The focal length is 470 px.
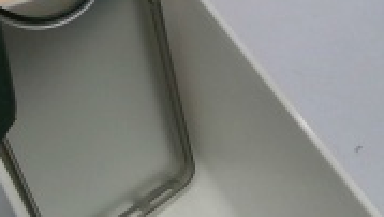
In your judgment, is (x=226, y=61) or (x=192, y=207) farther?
(x=192, y=207)

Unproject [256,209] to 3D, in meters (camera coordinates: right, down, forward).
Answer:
(0.029, 0.045, 0.215)

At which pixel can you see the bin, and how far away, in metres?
(290, 164), 0.177 metres

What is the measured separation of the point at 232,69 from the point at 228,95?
1.3cm

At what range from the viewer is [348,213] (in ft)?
0.520

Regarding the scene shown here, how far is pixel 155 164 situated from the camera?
0.233 meters

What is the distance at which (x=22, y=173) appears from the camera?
0.612 feet

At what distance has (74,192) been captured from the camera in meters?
0.209

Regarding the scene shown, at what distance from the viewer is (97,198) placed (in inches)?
8.64

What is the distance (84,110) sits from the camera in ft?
0.645

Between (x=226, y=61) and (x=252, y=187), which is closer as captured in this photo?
(x=226, y=61)

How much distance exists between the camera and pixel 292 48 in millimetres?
309

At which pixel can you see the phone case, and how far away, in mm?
[76, 89], 190 mm

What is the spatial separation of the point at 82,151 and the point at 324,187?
101mm

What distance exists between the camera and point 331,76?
0.987ft

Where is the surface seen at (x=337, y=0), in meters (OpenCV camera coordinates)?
(0.110, -0.081, 0.341)

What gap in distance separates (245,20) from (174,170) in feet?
0.417

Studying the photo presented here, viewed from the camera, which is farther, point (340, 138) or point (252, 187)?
point (340, 138)

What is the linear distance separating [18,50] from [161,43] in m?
0.061
